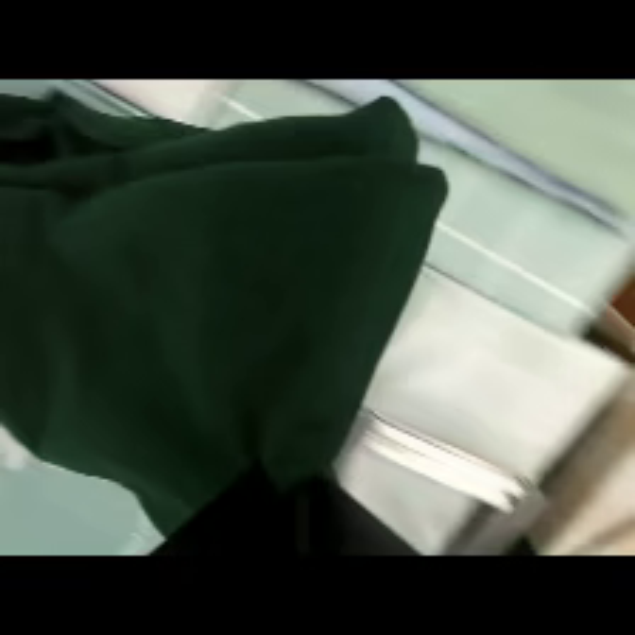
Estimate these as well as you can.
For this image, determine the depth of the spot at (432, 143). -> approx. 36.6 centimeters
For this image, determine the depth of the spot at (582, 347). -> approx. 39.6 centimeters
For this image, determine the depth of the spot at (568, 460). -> approx. 42.4 centimeters
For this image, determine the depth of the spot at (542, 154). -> approx. 36.9 centimeters
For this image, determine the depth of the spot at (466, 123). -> approx. 36.6 centimeters
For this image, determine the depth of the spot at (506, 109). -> approx. 36.5 centimeters
